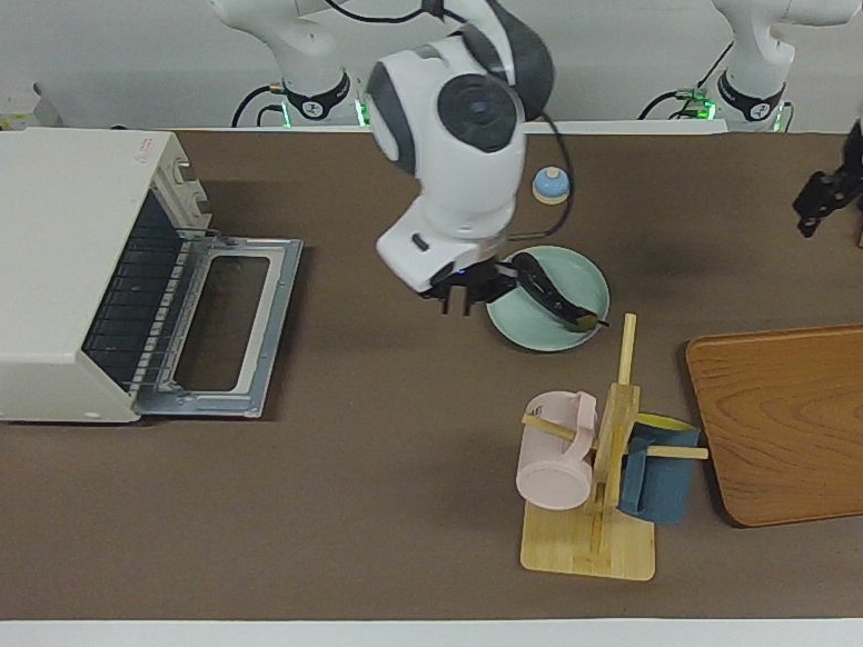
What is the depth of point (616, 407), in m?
0.583
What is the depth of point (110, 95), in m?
1.897
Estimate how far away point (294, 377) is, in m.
0.958
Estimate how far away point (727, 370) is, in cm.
96.5
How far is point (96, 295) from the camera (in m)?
0.791
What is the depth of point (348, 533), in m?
0.839
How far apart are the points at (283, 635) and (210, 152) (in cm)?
80.7
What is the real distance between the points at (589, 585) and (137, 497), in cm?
57.2
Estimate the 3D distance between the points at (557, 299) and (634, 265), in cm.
15.7
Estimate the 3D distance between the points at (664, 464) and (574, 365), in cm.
30.6
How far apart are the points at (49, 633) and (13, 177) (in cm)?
55.5
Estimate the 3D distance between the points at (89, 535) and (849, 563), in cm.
91.8
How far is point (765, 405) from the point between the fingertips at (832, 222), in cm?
26.7
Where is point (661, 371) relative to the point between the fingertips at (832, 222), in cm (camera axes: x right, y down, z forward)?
-18.6, 20.4, 13.2
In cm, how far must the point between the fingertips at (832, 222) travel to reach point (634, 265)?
32.1
